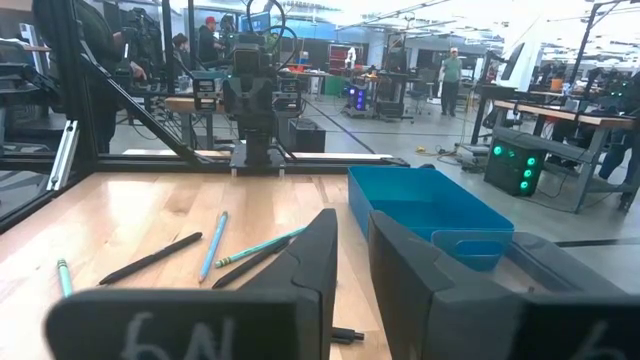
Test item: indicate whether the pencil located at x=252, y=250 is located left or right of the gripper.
left

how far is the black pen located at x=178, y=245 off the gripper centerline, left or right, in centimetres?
left 20.3 centimetres

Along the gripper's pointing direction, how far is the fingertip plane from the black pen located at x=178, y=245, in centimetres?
28.0 centimetres

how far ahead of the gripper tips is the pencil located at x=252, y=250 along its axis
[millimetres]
283 millimetres

